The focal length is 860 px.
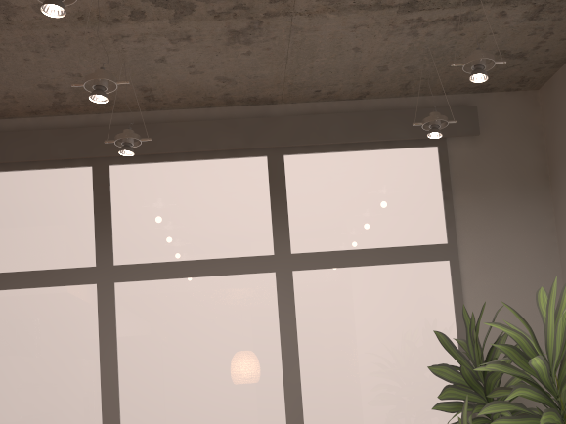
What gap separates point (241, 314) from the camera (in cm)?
490

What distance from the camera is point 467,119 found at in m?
5.15

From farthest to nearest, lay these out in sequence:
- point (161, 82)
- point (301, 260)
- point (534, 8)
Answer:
point (301, 260), point (161, 82), point (534, 8)

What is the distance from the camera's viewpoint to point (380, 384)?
4.86 meters

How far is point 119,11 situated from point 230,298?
1.83 m

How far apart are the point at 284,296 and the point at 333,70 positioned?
1.30 meters

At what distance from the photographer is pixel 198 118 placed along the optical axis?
5.13m

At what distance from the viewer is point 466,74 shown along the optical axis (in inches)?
193

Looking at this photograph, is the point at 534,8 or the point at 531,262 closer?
the point at 534,8

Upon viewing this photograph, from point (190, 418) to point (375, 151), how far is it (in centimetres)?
188

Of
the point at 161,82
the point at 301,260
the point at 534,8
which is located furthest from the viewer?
the point at 301,260

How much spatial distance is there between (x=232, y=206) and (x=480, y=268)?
1.49m

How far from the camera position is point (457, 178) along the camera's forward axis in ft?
16.8

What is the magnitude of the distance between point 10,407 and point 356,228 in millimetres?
2197

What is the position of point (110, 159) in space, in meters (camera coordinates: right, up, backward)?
(-1.00, 0.30, -5.04)

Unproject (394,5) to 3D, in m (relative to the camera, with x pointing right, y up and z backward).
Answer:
(0.50, 0.93, -3.91)

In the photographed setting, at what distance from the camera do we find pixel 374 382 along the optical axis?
16.0 feet

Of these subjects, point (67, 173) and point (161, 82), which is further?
point (67, 173)

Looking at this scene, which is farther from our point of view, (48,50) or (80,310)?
(80,310)

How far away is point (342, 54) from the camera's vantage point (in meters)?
4.45

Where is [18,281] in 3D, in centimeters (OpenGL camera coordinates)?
(-150, -40, -488)

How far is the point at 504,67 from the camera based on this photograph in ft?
15.8

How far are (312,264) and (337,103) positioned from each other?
3.24ft
